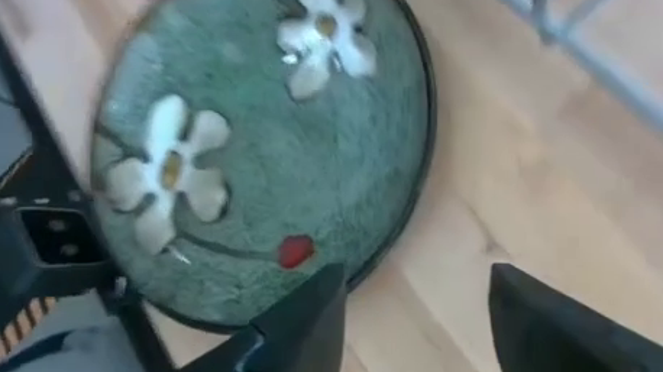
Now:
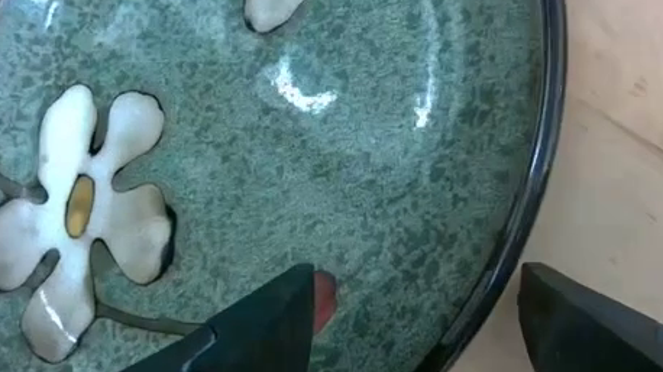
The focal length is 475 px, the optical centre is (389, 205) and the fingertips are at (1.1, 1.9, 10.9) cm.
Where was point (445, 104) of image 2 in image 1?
[379, 168]
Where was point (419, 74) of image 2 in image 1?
[370, 149]
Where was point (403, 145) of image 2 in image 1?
[355, 183]
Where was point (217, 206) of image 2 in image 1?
[255, 189]
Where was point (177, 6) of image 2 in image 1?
[248, 67]
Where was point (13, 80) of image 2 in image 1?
[135, 83]
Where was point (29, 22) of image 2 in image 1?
[150, 49]
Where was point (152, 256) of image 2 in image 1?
[214, 209]
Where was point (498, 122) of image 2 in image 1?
[398, 186]
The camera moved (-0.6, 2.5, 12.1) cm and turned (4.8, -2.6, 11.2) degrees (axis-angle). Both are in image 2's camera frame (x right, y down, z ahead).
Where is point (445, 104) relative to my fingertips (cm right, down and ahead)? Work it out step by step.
In image 1: (379, 168)
Lens distortion: small
Corrected for the turn = (379, 168) rotated by (-4.8, 2.6, -11.2) degrees = (397, 208)
Parallax in y = 208 − 104 = 104 px
Pixels from centre = 208 − 205 = 3 px
Depth = (focal length × move down − pixels from centre × move ahead) ÷ parallax = (475 × 2.5 − 3 × 12.1) ÷ 104 = (1187.5 − 36.3) ÷ 104 = 1151.2 ÷ 104 = 11.1 cm
Right of the camera = (x − centre x) × depth ÷ focal length = (445 − 389) × 11.1 ÷ 475 = 1.3 cm
Down from the camera = (y − centre y) × depth ÷ focal length = (104 − 205) × 11.1 ÷ 475 = -2.4 cm
Offset = (right, down, depth) − fingertips = (1.3, -2.4, 11.1) − (1.1, 1.9, 10.9) = (0.2, -4.3, 0.2) cm
Between the fingers? no
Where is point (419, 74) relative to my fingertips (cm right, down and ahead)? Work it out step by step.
In image 1: (370, 149)
Lens distortion: small
Corrected for the turn = (370, 149) rotated by (-4.8, 2.6, -11.2) degrees = (385, 191)
Parallax in y = 191 − 74 = 117 px
Pixels from centre = 191 − 205 = -14 px
Depth = (focal length × move down − pixels from centre × move ahead) ÷ parallax = (475 × 2.5 − (-14) × 12.1) ÷ 117 = (1187.5 − (-169.4)) ÷ 117 = 1356.9 ÷ 117 = 11.6 cm
Right of the camera = (x − centre x) × depth ÷ focal length = (419 − 389) × 11.6 ÷ 475 = 0.7 cm
Down from the camera = (y − centre y) × depth ÷ focal length = (74 − 205) × 11.6 ÷ 475 = -3.2 cm
Offset = (right, down, depth) − fingertips = (0.7, -3.2, 11.6) − (1.1, 1.9, 10.9) = (-0.4, -5.1, 0.7) cm
Between the fingers? no
